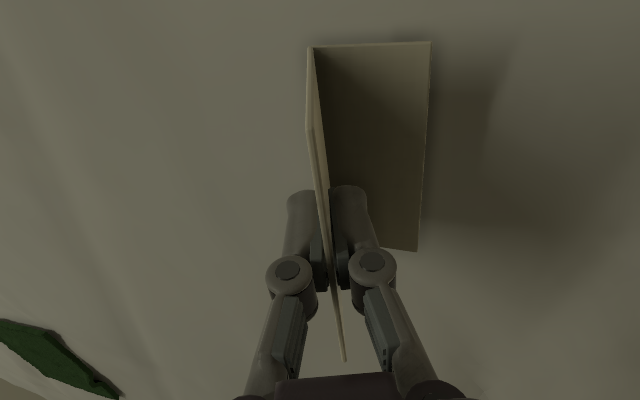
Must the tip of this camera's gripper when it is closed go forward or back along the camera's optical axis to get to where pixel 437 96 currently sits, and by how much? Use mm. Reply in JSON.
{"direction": "forward", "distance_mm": 28}

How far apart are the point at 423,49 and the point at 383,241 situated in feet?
0.302

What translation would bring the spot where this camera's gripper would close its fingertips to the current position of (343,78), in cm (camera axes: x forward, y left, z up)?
(1.0, -0.6, 5.3)

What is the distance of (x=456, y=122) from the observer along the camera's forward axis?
0.499 feet

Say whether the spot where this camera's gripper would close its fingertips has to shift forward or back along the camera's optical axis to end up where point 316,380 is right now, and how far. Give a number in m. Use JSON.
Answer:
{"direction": "back", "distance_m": 0.058}

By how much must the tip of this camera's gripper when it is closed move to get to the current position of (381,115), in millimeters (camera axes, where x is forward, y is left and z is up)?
(14, -21, 41)

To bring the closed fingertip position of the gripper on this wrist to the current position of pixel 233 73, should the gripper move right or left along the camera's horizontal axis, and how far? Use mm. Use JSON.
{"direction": "left", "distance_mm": 46}

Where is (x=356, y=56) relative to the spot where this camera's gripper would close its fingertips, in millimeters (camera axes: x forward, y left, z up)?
(4, -10, 59)

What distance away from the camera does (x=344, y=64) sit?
0.416 feet

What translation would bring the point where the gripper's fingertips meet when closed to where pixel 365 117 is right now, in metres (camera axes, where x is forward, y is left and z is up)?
(0.017, -0.015, 0.040)

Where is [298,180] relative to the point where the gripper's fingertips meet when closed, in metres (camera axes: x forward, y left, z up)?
(0.085, 0.015, 0.020)

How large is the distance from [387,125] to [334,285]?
66mm

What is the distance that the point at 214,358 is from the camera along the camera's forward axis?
42.7 cm

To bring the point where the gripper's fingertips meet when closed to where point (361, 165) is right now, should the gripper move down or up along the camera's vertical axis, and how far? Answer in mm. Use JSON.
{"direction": "up", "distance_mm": 23}

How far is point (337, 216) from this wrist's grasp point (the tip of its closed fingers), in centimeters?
1.0

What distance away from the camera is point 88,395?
83.5cm

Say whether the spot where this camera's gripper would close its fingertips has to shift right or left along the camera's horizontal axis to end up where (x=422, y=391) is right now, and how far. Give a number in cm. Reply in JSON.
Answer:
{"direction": "right", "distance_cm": 1.6}

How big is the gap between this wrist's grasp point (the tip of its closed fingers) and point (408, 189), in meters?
0.049

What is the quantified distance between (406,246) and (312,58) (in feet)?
0.328

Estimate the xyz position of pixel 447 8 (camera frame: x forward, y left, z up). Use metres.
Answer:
(0.127, -0.046, 0.070)
